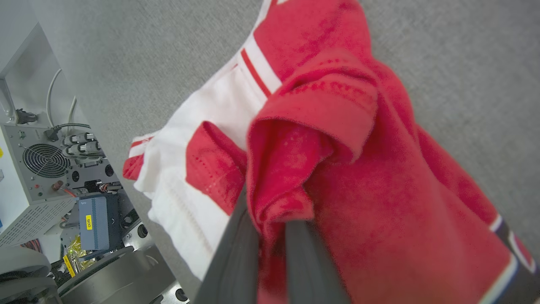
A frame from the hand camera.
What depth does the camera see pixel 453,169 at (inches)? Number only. 3.5
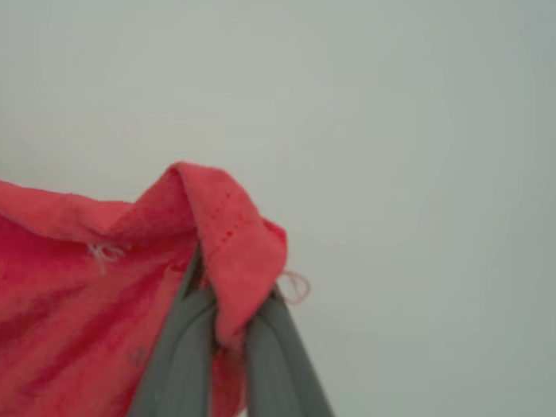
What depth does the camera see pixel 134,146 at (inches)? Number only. 12.3
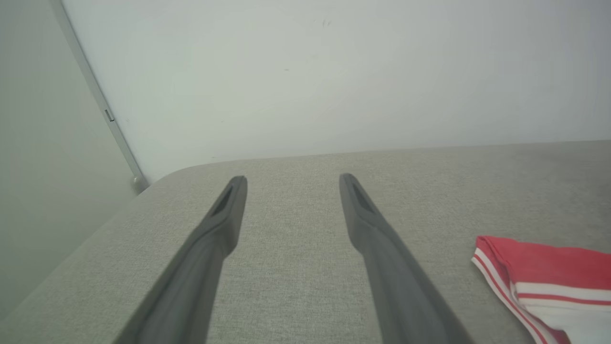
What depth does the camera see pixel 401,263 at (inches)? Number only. 2.5
